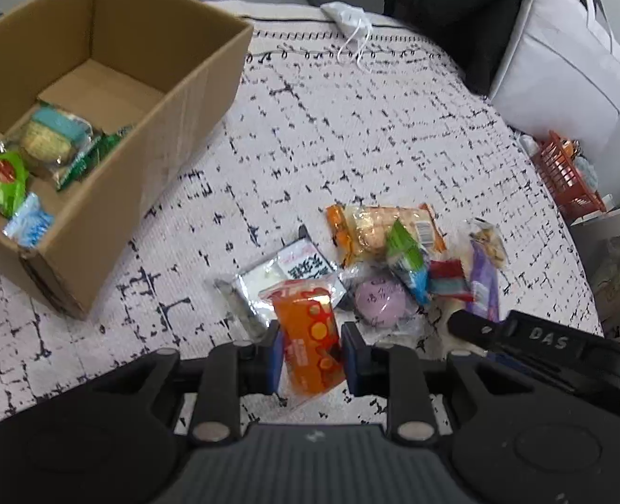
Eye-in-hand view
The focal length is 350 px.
Along the viewing direction, how far away is pixel (114, 248)?
0.168 meters
Given pixel (94, 227) and pixel (27, 149), return the one closer to the camera.
pixel (94, 227)
Depth check: is pixel (166, 34) in front of pixel (39, 236) from the camera's point of view? Yes or no?
no
Range to pixel (553, 486)?
0.037 meters
Quick one: depth of pixel (245, 487)?
0.046 meters
